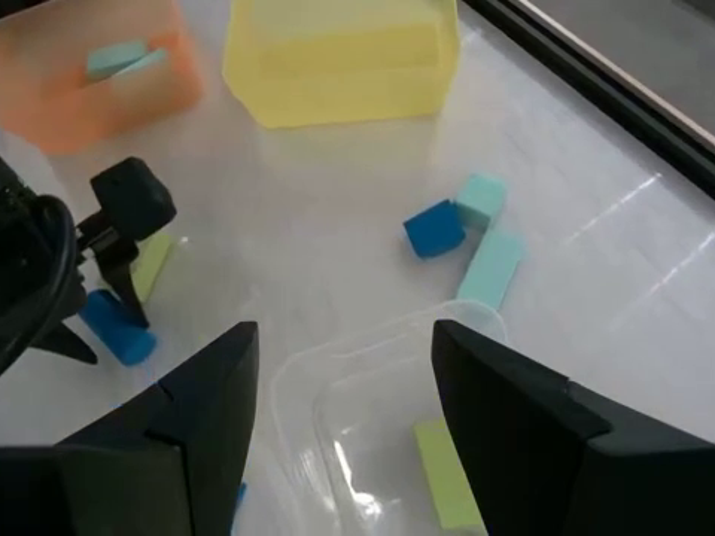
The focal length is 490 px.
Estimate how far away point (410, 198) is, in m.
0.393
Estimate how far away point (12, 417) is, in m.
0.388
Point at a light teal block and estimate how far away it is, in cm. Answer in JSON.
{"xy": [501, 250], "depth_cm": 35.0}
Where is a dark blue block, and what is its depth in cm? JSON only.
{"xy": [435, 228], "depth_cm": 35.7}
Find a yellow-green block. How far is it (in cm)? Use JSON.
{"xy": [458, 511], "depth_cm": 28.1}
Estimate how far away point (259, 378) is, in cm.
36.4
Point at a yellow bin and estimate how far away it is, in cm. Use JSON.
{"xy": [332, 60], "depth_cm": 45.6}
